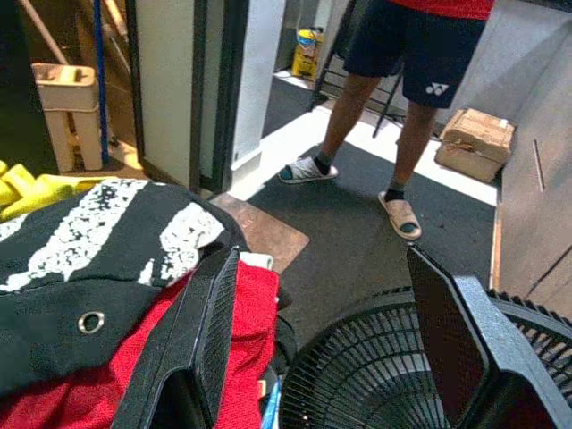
> Can you tell me whether pixel (214, 375) or pixel (204, 255) is closer to the camera? Reply in plain English.
Closer: pixel (214, 375)
> Which object lies further away from the lens, pixel (179, 237) or pixel (318, 260)? Reply in plain English.
That would be pixel (318, 260).
> Range to pixel (73, 130)? Reply in plain English.
It's roughly 1203 millimeters from the lens.
> Find the depth of pixel (62, 63). Reply in plain English.
About 1172 millimeters.
> does the camera sit more than 2000 millimeters from pixel (425, 131)
True or false?
False
